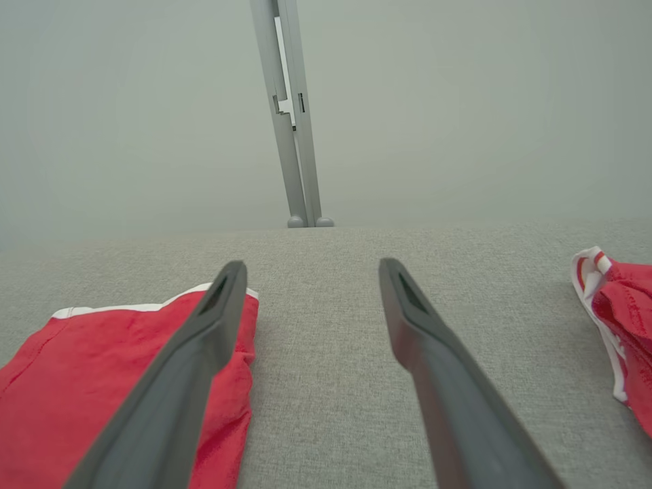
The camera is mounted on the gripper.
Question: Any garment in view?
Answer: yes

